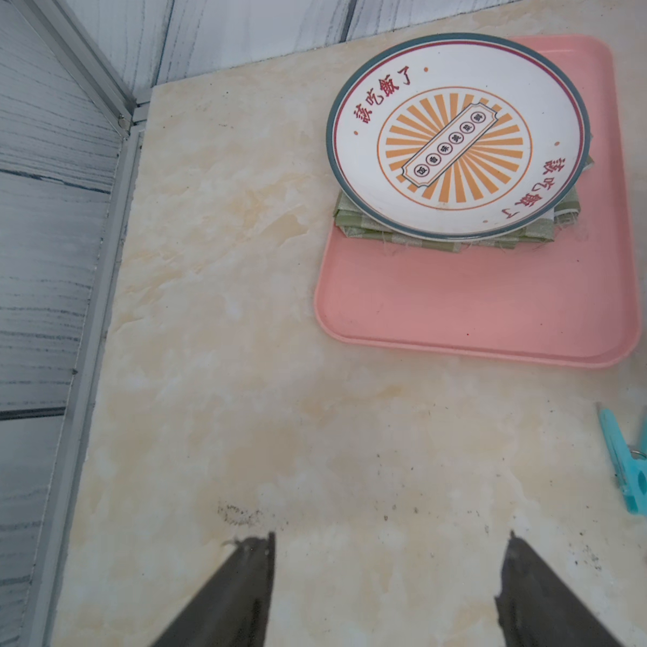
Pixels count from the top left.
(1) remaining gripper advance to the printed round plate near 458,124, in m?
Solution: roughly 0.278 m
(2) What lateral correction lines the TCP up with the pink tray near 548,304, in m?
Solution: 0.122 m to the right
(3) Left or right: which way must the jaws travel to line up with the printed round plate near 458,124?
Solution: right
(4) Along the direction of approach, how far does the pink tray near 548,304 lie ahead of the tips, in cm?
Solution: roughly 17.1 cm
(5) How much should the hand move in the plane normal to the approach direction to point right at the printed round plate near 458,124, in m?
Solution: 0.072 m to the right and 0.101 m up
